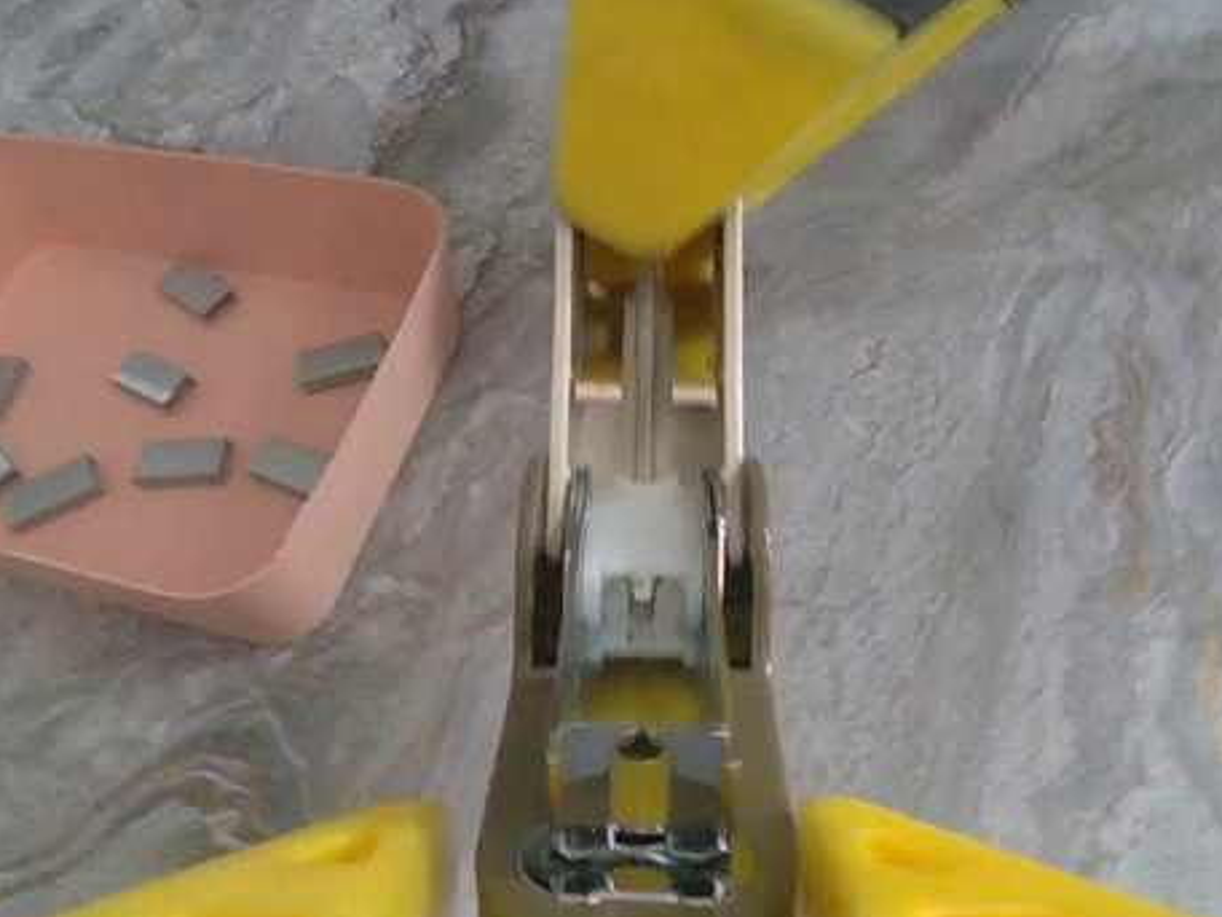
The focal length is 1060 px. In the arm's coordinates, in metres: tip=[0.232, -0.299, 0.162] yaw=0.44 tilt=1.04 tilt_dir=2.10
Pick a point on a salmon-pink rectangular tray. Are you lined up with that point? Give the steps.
Salmon-pink rectangular tray: at (30, 248)
Where the gripper would land, going straight down: (620, 861)
Gap right in the picture ≈ -0.222 m
Gap up in the picture ≈ 0.236 m
Picture right, in the arm's axes = (cos(yaw), sin(yaw)) = (cos(0.44), sin(0.44)) = (0.905, 0.426)
Picture up, in the arm's axes = (-sin(yaw), cos(yaw)) = (-0.426, 0.905)
Move = gap right × picture right + gap up × picture up = -0.222 × (0.905, 0.426) + 0.236 × (-0.426, 0.905) = (-0.301, 0.119) m
Target = tip + move = (0.232, -0.299) + (-0.301, 0.119) = (-0.069, -0.180) m
Distance to move = √((-0.301)² + 0.119²) = 0.324 m
Lined up (within 0.02 m)? 0.324 ≥ 0.02, so no
